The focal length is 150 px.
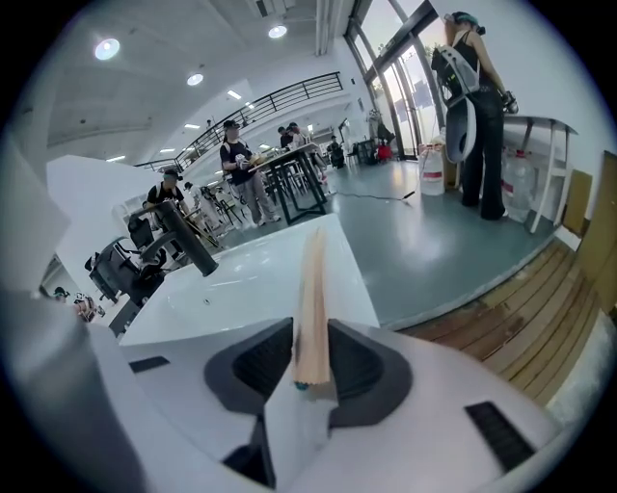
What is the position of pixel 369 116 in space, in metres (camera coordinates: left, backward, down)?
(-1.588, -2.946, -3.435)

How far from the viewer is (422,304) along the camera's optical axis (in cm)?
50.7

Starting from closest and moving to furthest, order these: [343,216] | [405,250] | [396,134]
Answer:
1. [405,250]
2. [343,216]
3. [396,134]

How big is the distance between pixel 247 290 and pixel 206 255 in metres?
0.153

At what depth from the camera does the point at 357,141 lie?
424.1cm

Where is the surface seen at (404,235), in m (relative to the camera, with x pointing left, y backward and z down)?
(-0.663, -0.915, -0.074)

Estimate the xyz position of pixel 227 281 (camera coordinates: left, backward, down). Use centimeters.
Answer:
(15.5, -24.7, 6.7)

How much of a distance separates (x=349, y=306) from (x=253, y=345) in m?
0.096

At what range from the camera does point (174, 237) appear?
225 mm

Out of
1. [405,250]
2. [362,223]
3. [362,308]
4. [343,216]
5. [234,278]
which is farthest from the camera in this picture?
[343,216]

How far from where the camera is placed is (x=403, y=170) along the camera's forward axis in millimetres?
2200

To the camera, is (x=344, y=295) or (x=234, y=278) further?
(x=234, y=278)

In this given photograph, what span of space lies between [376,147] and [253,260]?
4.569 m

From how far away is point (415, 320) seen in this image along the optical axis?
19.51 inches

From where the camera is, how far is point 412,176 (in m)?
1.841

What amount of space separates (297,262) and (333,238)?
2.65 inches

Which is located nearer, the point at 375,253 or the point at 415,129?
the point at 375,253

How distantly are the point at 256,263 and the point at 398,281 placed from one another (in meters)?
0.690

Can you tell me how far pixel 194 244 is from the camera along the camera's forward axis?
0.254m

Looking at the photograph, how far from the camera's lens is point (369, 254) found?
892 mm

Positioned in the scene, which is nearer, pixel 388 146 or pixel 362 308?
pixel 362 308

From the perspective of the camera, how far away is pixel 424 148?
1.060m

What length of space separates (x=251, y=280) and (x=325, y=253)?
0.128m
